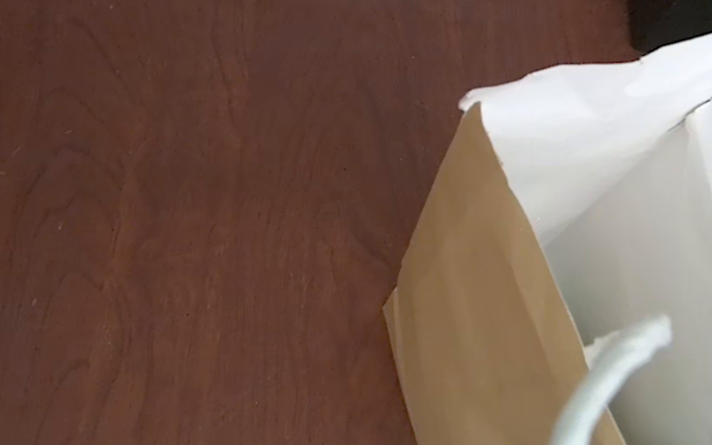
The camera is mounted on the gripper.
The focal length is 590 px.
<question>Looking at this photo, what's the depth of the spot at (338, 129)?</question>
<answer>439 millimeters.</answer>
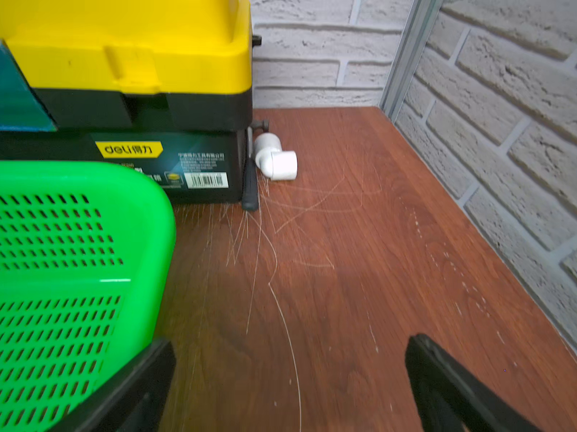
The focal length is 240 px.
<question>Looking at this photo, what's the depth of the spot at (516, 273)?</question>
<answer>308 millimeters.</answer>
